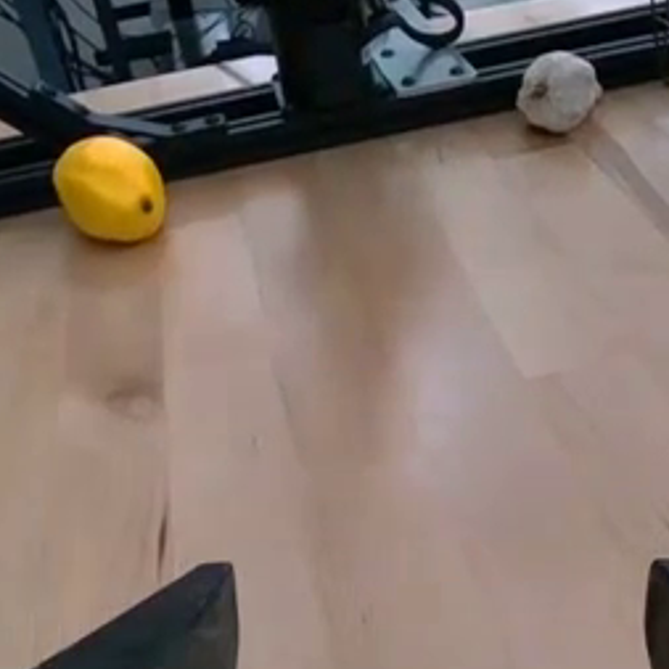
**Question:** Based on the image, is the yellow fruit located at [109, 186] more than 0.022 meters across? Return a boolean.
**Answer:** True

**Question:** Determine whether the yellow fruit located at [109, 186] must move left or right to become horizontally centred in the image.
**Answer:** right

